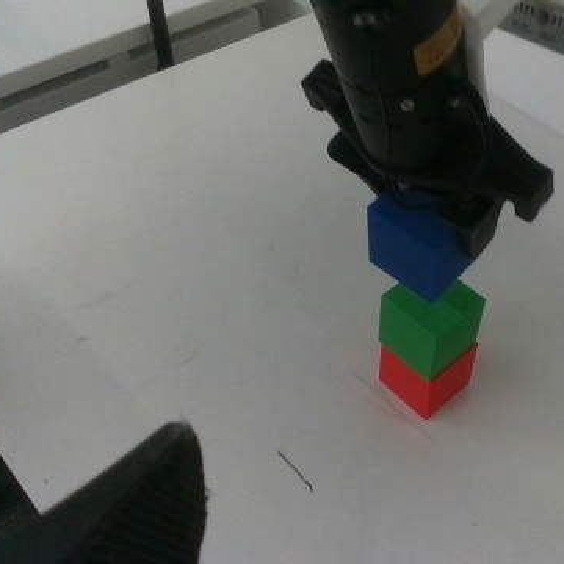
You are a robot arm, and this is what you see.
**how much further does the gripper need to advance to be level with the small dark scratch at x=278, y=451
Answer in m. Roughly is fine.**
Approximately 0.33 m.

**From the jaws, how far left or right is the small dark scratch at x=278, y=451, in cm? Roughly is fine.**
Left by 8 cm.

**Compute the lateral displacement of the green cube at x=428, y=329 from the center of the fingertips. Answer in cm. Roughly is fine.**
Right by 2 cm.

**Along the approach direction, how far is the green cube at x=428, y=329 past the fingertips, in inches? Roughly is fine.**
Approximately 13 in.

